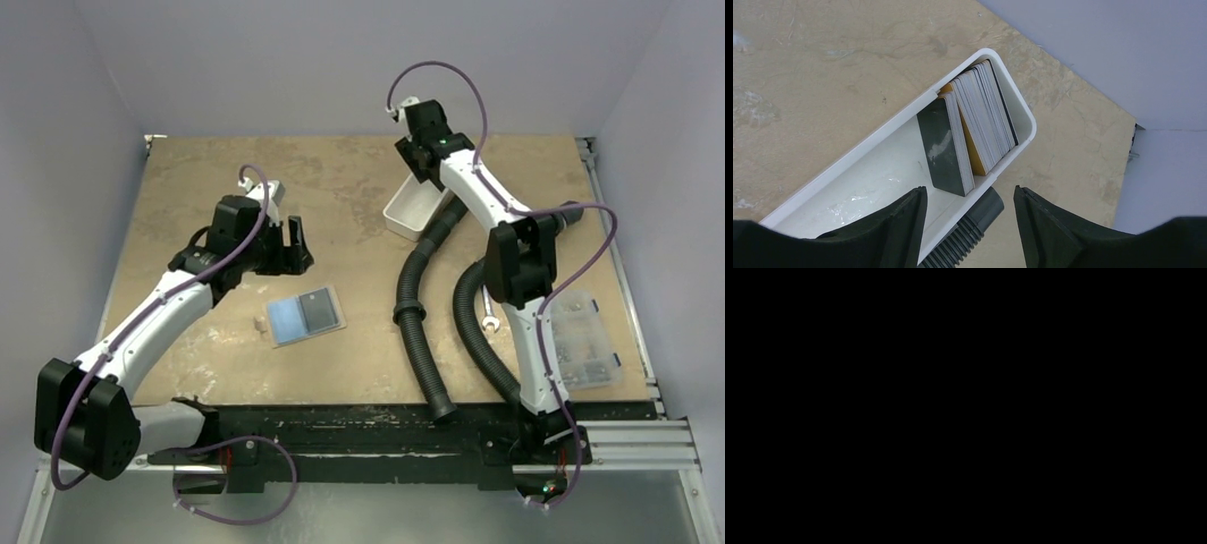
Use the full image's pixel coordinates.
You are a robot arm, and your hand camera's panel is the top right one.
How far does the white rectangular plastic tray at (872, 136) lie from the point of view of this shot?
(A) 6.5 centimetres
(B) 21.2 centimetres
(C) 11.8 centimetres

(B)

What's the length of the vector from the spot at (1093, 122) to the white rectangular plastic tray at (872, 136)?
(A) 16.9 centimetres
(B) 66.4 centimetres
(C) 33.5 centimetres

(C)

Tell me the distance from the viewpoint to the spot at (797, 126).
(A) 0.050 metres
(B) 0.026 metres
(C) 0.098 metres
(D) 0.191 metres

(D)

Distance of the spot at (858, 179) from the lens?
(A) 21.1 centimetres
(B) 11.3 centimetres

(A)

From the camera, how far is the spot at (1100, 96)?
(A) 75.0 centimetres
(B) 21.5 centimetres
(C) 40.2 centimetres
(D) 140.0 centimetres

(C)

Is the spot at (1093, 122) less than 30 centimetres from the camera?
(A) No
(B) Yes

(A)

